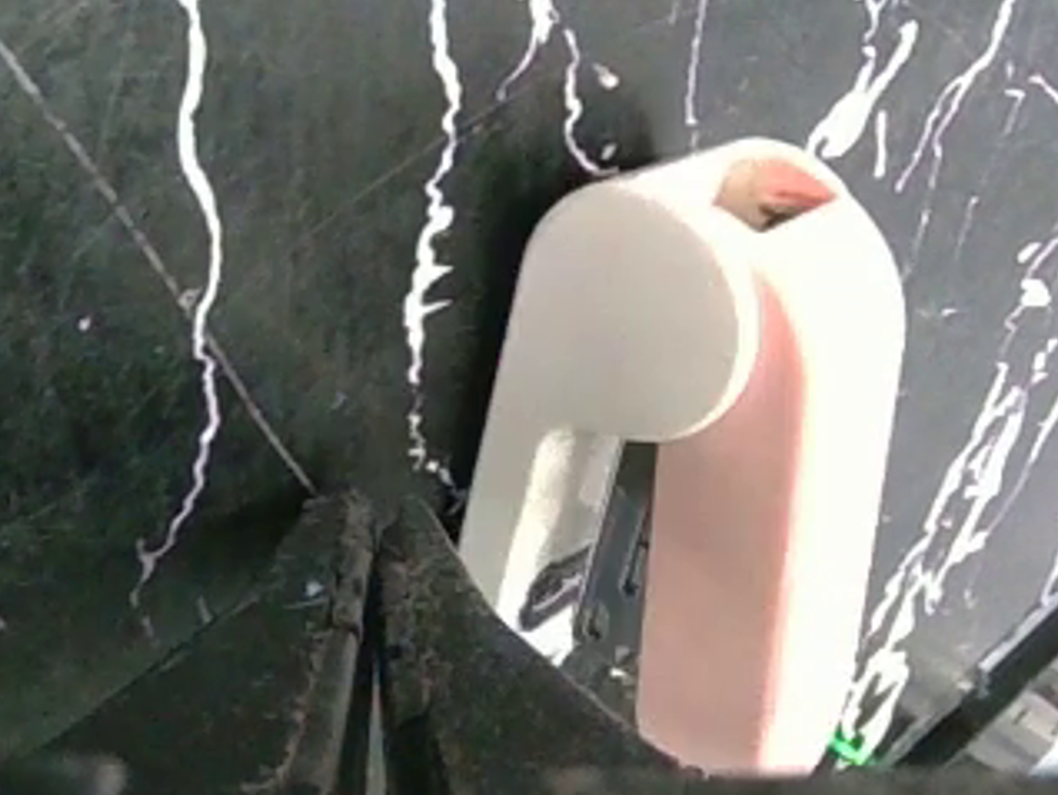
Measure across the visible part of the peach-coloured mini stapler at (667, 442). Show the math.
Actual size ~ 4.0 cm
Endpoints: (490, 411), (883, 480)
Apparent size = sqrt((883 - 490)**2 + (480 - 411)**2) = 399 px
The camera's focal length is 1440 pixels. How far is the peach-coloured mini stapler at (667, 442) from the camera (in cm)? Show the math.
Distance = focal length * actual size / apparent size = 1440 * 4.0 / 399 = 14.4 cm
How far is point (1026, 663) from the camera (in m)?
0.399
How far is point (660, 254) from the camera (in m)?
0.133
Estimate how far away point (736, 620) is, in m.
0.142
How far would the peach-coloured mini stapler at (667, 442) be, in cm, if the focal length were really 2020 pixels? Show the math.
Distance = focal length * actual size / apparent size = 2020 * 4.0 / 399 = 20.3 cm
